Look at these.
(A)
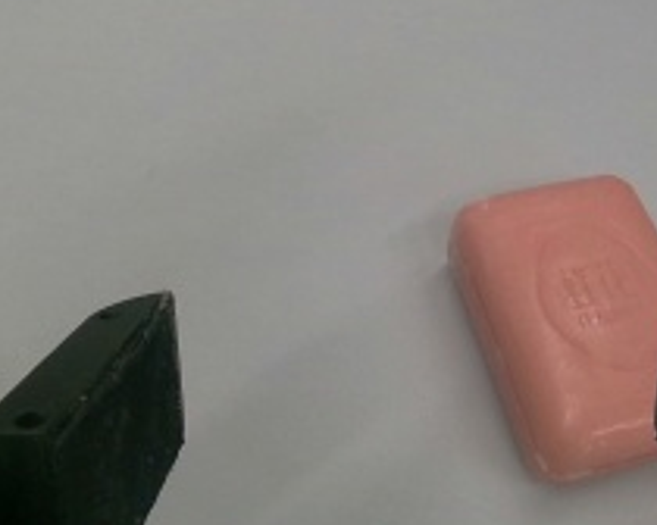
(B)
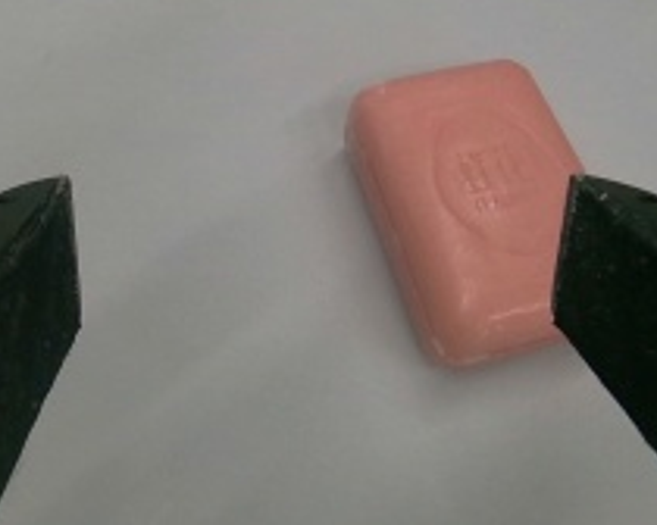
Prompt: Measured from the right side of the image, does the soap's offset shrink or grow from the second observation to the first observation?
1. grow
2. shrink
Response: 2

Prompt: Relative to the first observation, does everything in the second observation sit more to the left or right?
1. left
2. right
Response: 1

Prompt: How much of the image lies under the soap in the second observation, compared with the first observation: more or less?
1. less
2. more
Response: 2

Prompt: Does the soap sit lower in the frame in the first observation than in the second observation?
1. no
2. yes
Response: 2

